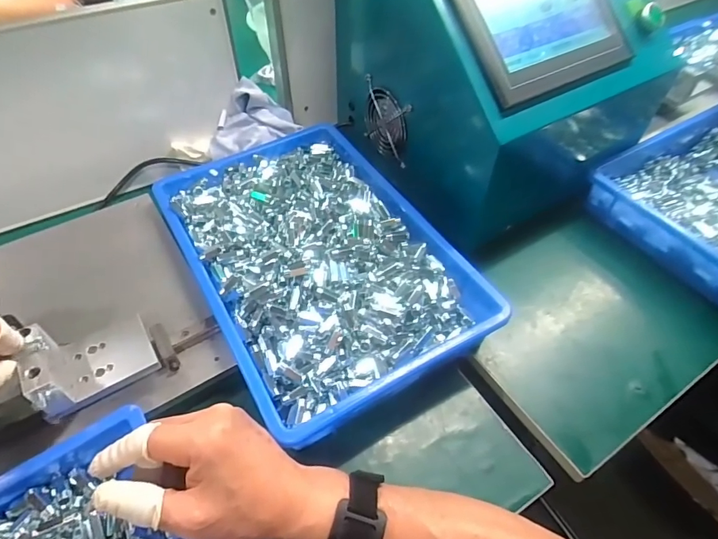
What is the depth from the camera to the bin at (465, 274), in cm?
50.1
